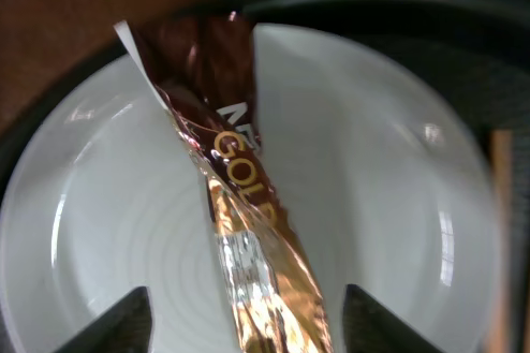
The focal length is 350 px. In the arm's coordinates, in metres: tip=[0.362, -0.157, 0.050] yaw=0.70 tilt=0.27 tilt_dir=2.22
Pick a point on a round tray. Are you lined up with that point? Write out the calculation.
Round tray: at (498, 50)
Where the gripper would land: (245, 280)
Gap right in the picture ~ 0.094 m
Gap up in the picture ~ 0.075 m
Picture right, in the arm's axes = (cos(yaw), sin(yaw)) = (cos(0.70), sin(0.70)) = (0.765, 0.644)
Picture up, in the arm's axes = (-sin(yaw), cos(yaw)) = (-0.644, 0.765)
Move = gap right * picture right + gap up * picture up = 0.094 * (0.765, 0.644) + 0.075 * (-0.644, 0.765) = (0.024, 0.118) m
New position = tip + move = (0.362, -0.157) + (0.024, 0.118) = (0.386, -0.039) m
Distance to move = sqrt(0.024**2 + 0.118**2) = 0.120 m
Lined up (within 0.02 m)? 0.120 >= 0.02, so no
